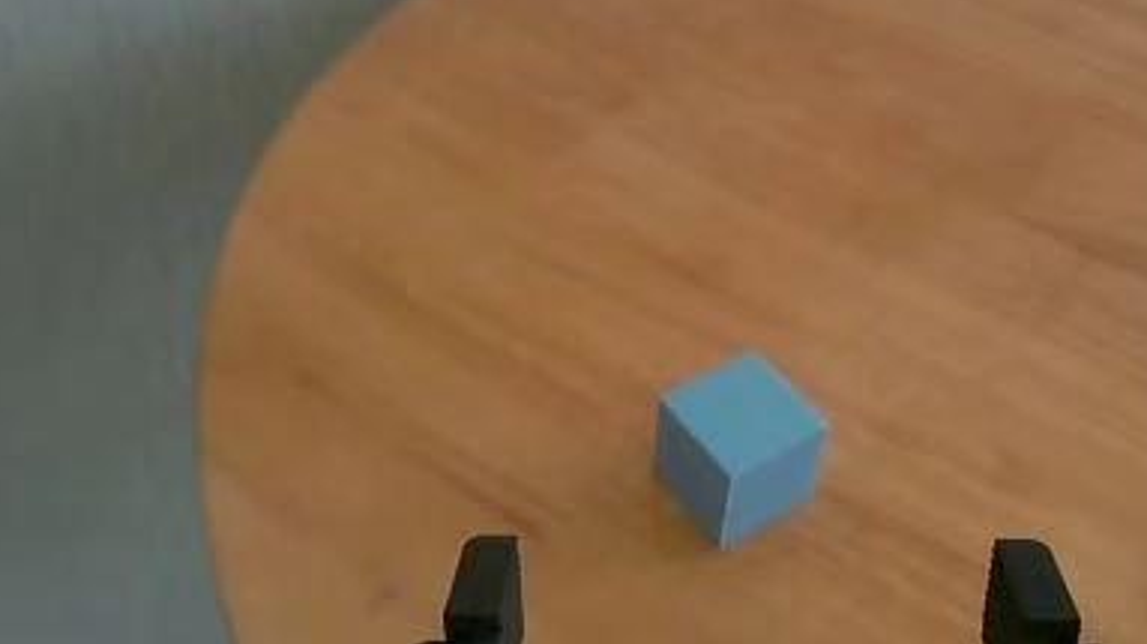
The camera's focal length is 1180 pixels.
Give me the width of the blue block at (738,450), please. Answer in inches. 1.7 in.
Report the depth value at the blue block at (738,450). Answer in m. 0.279 m.
